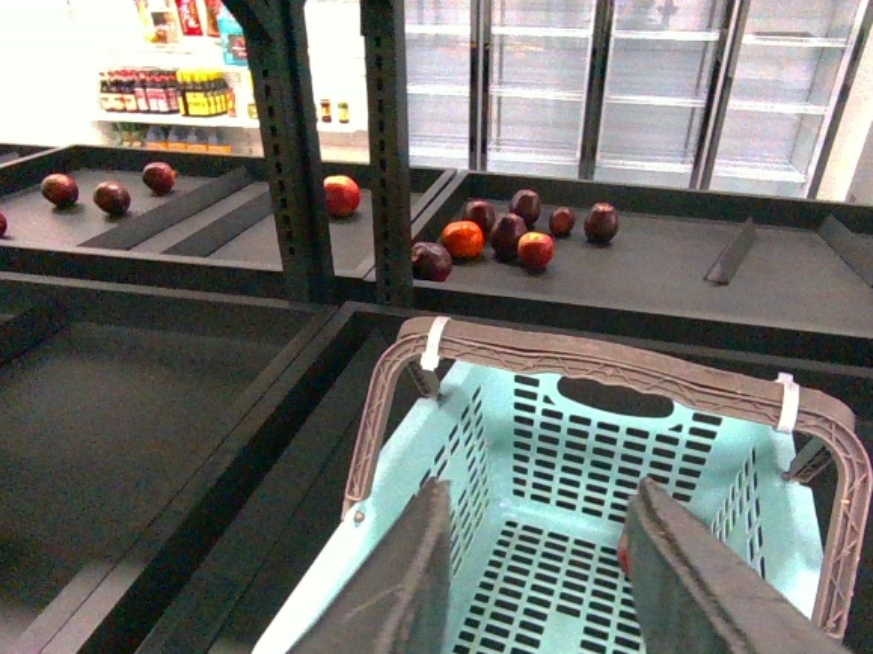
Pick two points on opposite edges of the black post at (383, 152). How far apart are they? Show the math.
Real size ~ 5.1 cm
Edge pixels: (369, 153), (407, 152)
Apparent size = sqrt((407 - 369)**2 + (153 - 152)**2) = 38 px
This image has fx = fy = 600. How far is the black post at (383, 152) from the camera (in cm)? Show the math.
Depth = focal length * real size / apparent size = 600 * 5.1 / 38 = 80.5 cm
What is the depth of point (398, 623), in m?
0.07
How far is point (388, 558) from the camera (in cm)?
8.0
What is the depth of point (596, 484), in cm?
59.9
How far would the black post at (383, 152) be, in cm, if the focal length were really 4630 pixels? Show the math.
Depth = focal length * real size / apparent size = 4630 * 5.1 / 38 = 621.4 cm
